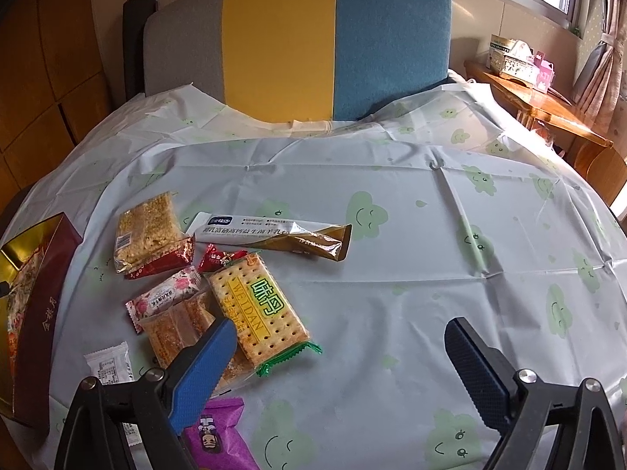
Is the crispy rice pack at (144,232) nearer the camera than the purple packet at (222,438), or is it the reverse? The purple packet
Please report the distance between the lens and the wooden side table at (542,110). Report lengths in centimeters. 55.1 cm
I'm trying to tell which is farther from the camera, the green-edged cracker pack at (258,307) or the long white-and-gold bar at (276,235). The long white-and-gold bar
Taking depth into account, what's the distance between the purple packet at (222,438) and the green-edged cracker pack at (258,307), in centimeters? 10.2 cm
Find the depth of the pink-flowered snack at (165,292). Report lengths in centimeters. 19.7 cm
